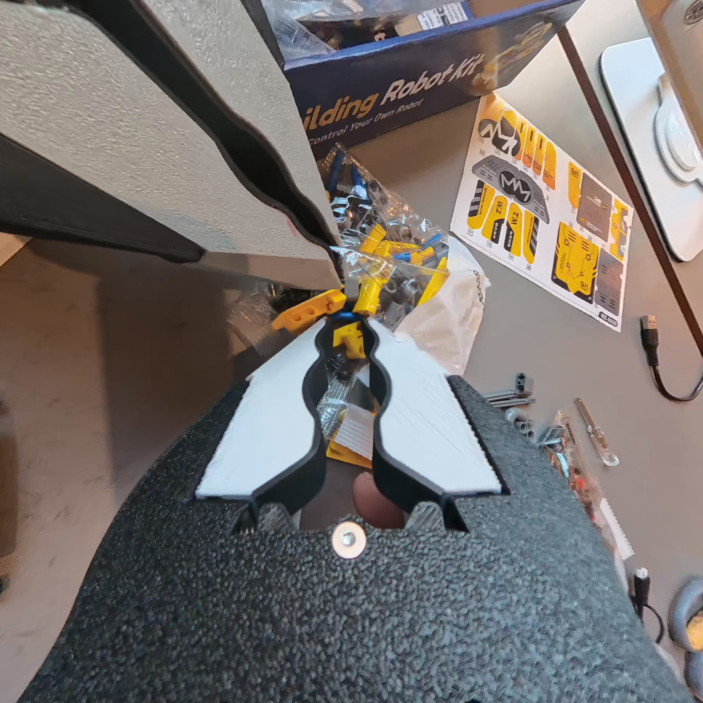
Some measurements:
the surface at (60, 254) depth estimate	118 mm.
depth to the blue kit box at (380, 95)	139 mm.
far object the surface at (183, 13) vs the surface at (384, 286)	The surface at (384, 286).
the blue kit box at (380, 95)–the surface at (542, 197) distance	167 mm.
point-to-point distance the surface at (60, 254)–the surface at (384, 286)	134 mm.
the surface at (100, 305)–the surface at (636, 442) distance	382 mm.
